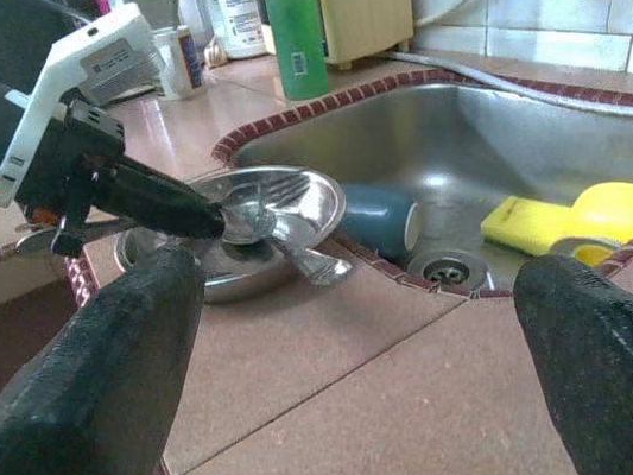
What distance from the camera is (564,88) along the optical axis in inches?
18.83

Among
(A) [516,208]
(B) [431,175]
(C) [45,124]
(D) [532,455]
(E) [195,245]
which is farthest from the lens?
(B) [431,175]

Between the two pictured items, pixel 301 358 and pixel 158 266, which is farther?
pixel 301 358

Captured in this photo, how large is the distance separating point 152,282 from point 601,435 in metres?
0.074

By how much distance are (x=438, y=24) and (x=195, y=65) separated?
0.350m

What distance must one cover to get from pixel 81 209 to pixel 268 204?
131 millimetres

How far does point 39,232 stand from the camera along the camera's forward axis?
25.2 cm

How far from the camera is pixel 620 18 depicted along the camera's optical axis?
1.559 feet

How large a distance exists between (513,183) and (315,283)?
375 mm

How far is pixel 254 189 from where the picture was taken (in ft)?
1.155

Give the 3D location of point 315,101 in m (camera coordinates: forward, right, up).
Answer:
(0.575, -0.001, 0.162)

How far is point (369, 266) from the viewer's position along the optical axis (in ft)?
0.910

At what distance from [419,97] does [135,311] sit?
0.586m

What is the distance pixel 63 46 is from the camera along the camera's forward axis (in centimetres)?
21.5

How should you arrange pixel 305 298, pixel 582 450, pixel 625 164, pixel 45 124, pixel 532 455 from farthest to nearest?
pixel 625 164, pixel 305 298, pixel 45 124, pixel 532 455, pixel 582 450

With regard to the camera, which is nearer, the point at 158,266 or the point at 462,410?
the point at 158,266

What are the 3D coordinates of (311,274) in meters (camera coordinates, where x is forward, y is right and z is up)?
(0.273, -0.003, -0.021)

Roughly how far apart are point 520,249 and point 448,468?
0.375m

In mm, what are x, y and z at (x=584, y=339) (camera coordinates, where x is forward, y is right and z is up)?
(72, 41, -16)

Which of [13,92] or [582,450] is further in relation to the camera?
[13,92]

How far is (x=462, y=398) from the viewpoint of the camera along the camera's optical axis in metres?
0.190

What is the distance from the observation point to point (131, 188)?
0.251m

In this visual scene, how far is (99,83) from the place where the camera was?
21.5cm
